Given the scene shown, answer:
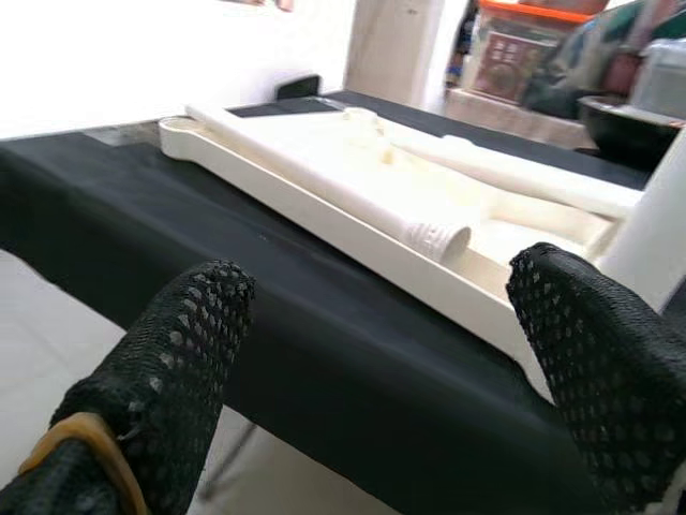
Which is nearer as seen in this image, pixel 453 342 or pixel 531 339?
pixel 531 339

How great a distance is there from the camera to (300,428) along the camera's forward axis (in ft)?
0.865

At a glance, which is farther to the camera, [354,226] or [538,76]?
[538,76]

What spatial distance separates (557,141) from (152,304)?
130.3 cm

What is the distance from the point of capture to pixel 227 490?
77.3cm

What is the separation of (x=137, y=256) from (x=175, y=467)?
0.286 m

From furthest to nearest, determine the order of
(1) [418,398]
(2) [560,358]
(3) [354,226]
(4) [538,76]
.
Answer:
(4) [538,76] > (3) [354,226] > (1) [418,398] > (2) [560,358]

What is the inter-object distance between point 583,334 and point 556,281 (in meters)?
0.012

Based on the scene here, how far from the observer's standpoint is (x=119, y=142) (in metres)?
0.439

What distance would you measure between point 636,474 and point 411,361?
0.181 m

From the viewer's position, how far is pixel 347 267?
0.306 m

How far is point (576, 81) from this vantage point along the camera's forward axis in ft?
3.664

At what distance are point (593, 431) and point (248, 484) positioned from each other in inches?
33.75

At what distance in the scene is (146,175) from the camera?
381 mm

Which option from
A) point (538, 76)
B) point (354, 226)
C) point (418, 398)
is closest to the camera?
point (418, 398)

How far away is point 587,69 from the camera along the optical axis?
1.093 meters

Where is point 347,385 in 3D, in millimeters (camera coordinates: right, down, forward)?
(2, 78, 243)

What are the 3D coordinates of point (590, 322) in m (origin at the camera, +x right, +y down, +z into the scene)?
(0.041, 0.012, 0.071)

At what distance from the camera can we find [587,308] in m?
0.072

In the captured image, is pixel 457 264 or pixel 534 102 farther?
pixel 534 102

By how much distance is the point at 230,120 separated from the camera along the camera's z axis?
435 mm

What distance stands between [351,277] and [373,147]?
29.0 centimetres

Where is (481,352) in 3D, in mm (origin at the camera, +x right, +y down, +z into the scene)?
(81, 62, 252)
